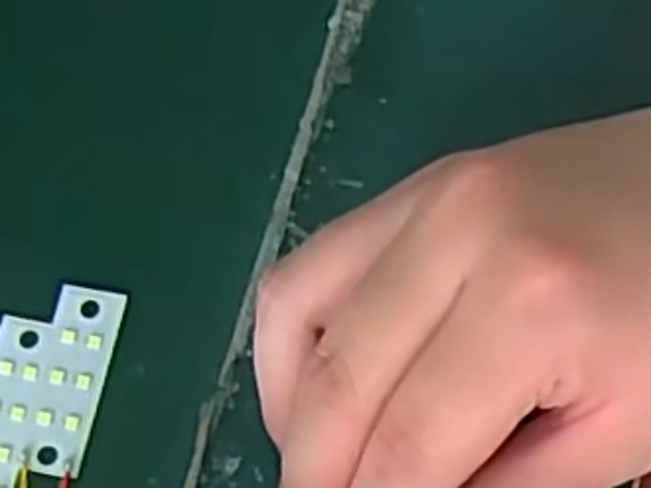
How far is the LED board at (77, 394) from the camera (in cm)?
27.3
